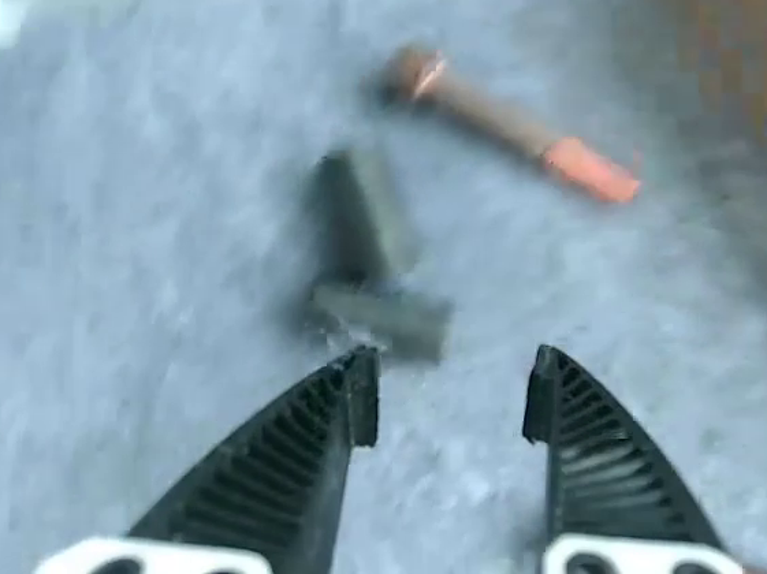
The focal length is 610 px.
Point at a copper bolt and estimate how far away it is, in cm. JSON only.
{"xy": [419, 74], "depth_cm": 16.0}
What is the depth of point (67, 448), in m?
0.153
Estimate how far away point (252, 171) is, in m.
0.167
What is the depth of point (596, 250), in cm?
17.5
